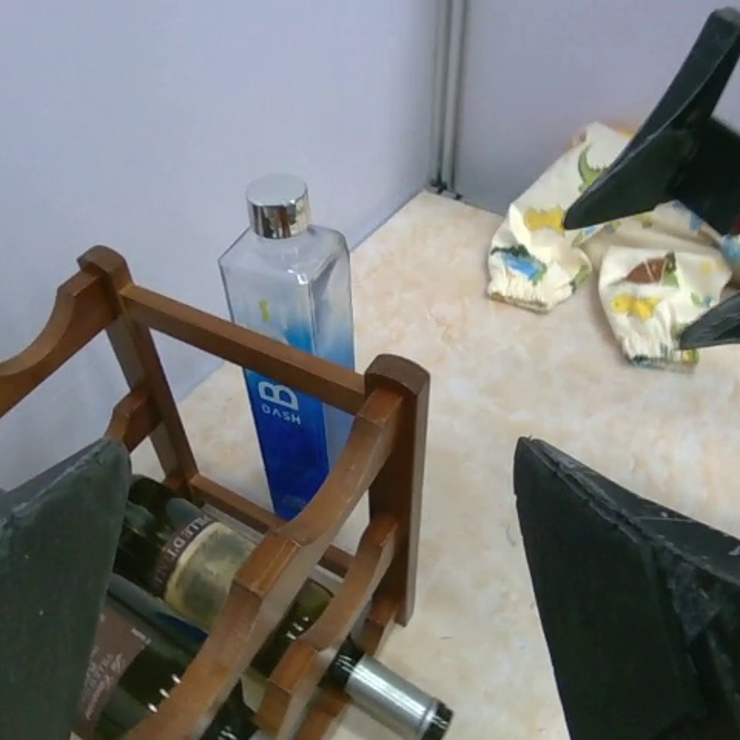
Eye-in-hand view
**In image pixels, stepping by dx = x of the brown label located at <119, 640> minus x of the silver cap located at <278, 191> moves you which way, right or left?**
left

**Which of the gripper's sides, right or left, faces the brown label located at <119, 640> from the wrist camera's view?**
left

